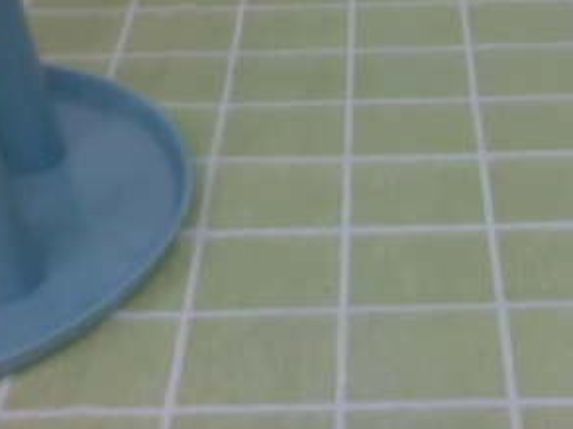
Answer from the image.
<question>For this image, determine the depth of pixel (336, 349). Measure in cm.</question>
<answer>I'd estimate 35.9 centimeters.</answer>
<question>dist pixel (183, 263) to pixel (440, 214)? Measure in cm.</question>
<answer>About 9.0 centimeters apart.</answer>
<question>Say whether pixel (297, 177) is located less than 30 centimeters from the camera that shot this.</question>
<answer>Nope</answer>
